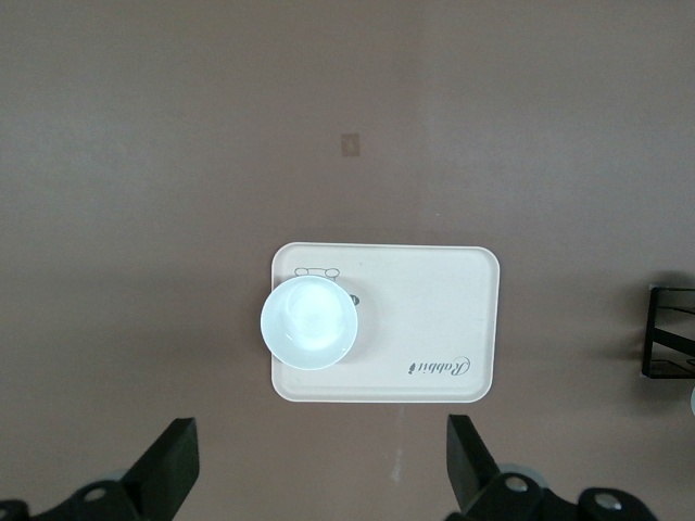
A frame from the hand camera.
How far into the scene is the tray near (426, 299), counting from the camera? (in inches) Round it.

23 inches

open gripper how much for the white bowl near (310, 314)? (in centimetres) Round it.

12 centimetres

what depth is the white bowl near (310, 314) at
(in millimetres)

557 millimetres

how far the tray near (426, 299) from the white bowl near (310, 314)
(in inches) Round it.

6 inches

